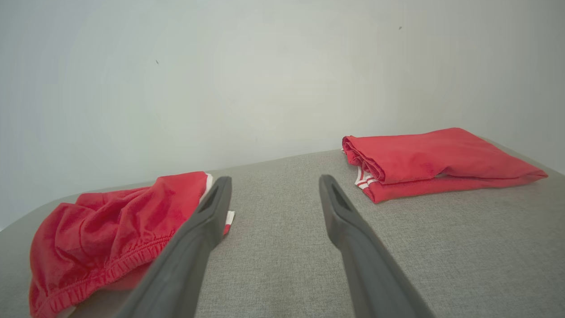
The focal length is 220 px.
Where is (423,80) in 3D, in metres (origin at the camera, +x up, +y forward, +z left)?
(0.185, 0.525, -0.333)

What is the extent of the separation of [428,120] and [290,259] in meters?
0.538

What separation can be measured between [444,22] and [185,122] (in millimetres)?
649

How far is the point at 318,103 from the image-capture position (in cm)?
55.9

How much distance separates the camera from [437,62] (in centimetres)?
50.8

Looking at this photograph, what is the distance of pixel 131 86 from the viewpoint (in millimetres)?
568

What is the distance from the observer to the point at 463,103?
0.538m

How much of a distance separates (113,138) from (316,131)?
0.574m

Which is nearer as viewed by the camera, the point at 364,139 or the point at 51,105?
the point at 364,139

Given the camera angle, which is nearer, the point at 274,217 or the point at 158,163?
the point at 274,217

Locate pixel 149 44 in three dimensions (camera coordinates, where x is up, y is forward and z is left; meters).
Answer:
(0.269, 0.528, 0.311)

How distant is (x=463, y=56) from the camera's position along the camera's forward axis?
1.640 ft

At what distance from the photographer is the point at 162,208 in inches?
9.22

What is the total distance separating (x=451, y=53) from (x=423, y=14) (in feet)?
0.362

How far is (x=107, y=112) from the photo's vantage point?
1.958 feet

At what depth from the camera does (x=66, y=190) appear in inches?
27.93

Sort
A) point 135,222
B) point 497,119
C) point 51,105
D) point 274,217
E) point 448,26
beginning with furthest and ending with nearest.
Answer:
1. point 51,105
2. point 497,119
3. point 448,26
4. point 274,217
5. point 135,222
